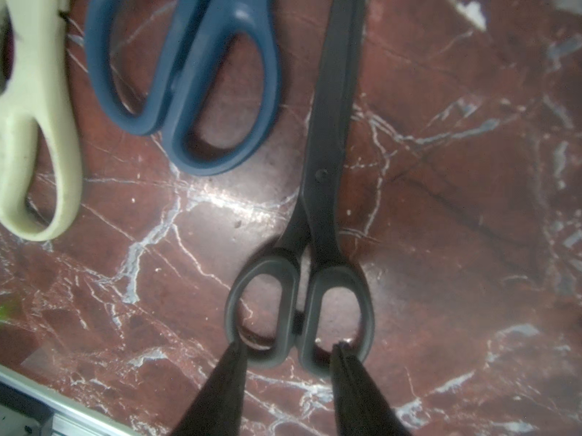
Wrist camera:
Which horizontal and vertical shift centers the end effector on the blue-handled scissors near <207, 21> (mm)? No need to be exact. Use signs: + is right and up.
[-26, 104]
What distance is the blue-handled scissors near <207, 21> from the camera at (mm)? No need to be exact.
76
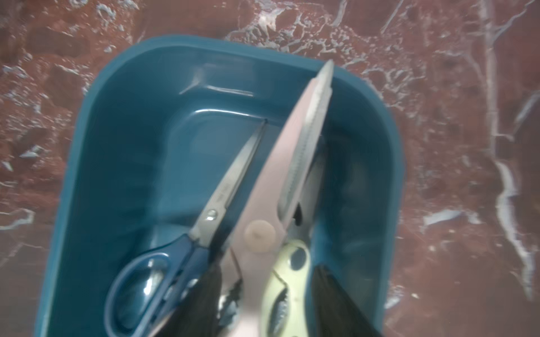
Which horizontal and vertical shift centers the end effector on the rounded teal plastic storage box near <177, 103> (mm)? No need to be exact. Count right and up as positive.
[-66, 64]
What distance is the blue-handled scissors from the camera at (mm)? No need to be exact.
129
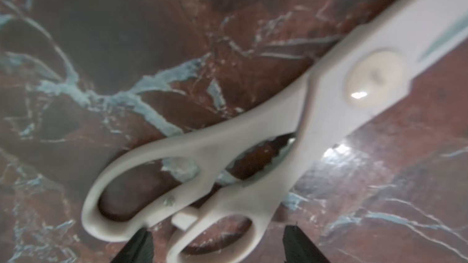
Which horizontal and vertical shift centers the end effector on the cream-handled scissors (mm)? No need to be exact. Count right and up as positive.
[41, 70]
What distance is the cream-handled scissors from the camera at (mm)? No need to be exact.
61
